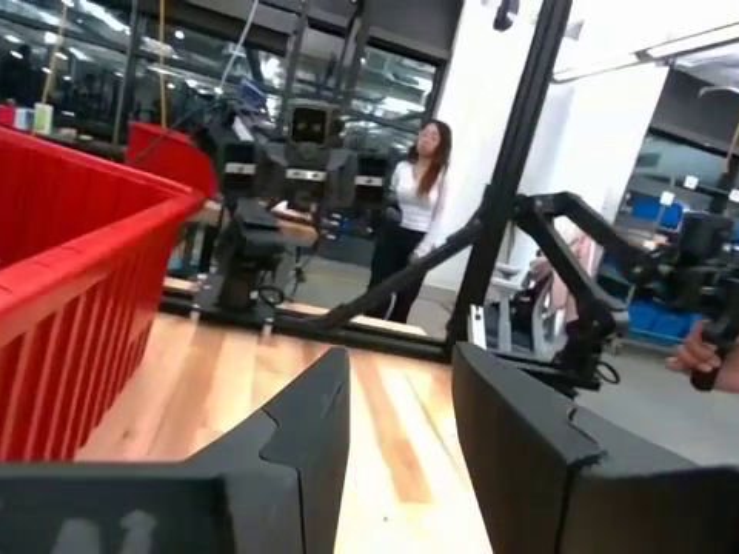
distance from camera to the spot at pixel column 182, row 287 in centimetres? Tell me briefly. Estimated at 83.5 centimetres.
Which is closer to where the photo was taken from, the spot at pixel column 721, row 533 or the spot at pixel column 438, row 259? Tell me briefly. Closer: the spot at pixel column 721, row 533
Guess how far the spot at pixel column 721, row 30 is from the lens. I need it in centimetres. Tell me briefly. Around 310.9 centimetres.
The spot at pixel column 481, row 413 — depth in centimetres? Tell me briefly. 8.7 centimetres.
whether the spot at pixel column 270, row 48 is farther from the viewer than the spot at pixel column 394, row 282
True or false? true
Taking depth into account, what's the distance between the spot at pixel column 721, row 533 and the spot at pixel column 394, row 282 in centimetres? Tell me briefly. Looks like 75.1 centimetres.
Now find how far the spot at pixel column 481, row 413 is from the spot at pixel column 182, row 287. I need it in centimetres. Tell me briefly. Looks like 82.0 centimetres.
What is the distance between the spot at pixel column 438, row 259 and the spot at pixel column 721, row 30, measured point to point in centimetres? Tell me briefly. roughly 345.4 centimetres
